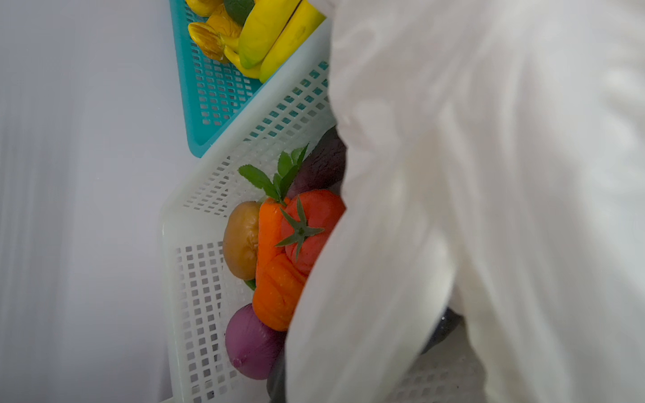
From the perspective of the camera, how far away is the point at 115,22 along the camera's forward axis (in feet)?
1.23

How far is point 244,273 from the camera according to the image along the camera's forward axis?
0.36 meters

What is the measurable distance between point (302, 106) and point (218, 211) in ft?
0.64

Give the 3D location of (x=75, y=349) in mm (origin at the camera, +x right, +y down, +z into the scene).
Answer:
(-296, 165, 361)

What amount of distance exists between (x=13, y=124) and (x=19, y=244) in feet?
0.40

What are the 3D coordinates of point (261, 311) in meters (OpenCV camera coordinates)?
(-0.059, 0.096, 0.292)

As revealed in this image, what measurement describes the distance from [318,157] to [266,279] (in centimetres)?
11.9

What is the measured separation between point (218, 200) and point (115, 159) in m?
0.15

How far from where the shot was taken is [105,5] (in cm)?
36.7

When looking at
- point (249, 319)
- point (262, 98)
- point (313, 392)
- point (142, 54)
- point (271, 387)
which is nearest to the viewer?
point (313, 392)

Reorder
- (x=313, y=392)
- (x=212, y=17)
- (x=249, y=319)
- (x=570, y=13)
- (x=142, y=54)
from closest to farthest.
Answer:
(x=570, y=13) < (x=313, y=392) < (x=249, y=319) < (x=212, y=17) < (x=142, y=54)

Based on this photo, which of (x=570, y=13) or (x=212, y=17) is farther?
(x=212, y=17)

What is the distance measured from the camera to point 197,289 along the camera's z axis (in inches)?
14.84

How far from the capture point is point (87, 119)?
0.36 meters

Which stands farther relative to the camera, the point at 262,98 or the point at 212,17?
the point at 212,17

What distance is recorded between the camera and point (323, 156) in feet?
0.93

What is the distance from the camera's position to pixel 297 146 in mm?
309

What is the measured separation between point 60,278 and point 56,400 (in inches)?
5.13

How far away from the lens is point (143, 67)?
40.4 cm

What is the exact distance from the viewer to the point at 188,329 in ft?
1.16

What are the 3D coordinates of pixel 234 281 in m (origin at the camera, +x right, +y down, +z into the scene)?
(-0.118, 0.097, 0.405)

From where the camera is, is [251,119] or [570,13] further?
[251,119]

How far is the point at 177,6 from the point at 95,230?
11.82 inches
